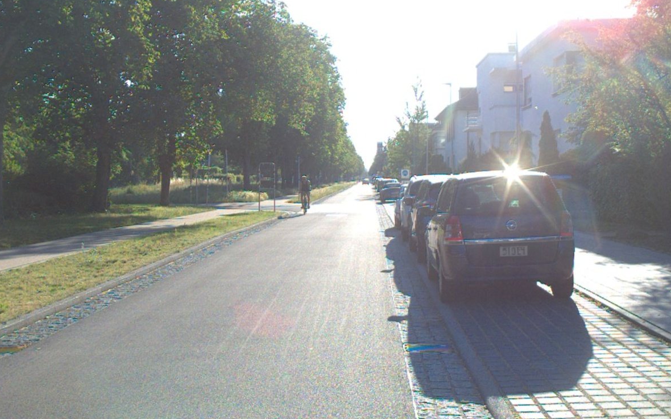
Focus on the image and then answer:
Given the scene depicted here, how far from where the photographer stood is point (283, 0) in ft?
139

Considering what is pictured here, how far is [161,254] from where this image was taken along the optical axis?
63.7ft

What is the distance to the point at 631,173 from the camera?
2363cm

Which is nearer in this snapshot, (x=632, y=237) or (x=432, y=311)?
(x=432, y=311)

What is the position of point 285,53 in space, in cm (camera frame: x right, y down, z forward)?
(-228, -669, 4127)

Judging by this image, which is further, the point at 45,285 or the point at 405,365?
the point at 45,285

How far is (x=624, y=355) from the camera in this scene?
8.31 metres

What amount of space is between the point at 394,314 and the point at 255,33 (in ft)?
107

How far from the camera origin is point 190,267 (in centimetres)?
1745

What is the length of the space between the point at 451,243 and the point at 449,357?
119 inches

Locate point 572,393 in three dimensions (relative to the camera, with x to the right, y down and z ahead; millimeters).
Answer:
(1783, 1318, 6944)

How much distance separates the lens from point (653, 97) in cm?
2058

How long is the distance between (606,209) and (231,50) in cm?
1984

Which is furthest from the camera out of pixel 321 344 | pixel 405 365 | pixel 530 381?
pixel 321 344

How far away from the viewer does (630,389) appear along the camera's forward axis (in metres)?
6.85

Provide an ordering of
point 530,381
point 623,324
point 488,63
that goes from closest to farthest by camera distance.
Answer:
point 530,381 → point 623,324 → point 488,63

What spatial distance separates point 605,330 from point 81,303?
697 cm

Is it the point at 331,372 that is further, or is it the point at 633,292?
the point at 633,292

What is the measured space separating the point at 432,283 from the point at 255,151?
6208 cm

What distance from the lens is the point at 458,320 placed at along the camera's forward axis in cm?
1047

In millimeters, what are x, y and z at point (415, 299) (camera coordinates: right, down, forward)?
(1101, 1171, 12632)

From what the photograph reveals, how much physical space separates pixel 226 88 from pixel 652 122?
24977 millimetres

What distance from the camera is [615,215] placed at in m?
25.2
